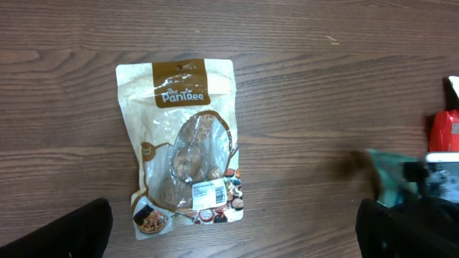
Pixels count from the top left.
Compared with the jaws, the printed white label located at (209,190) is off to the left.
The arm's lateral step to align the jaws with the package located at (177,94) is 7 cm to the left.
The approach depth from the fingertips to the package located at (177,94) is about 21 cm.
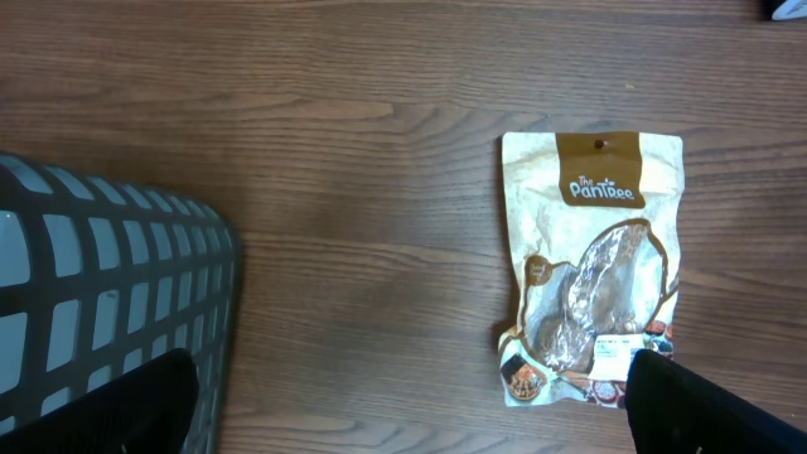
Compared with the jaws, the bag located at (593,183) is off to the right.
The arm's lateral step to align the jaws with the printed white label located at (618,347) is 17 cm to the right.
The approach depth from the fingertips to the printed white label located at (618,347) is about 18 cm.
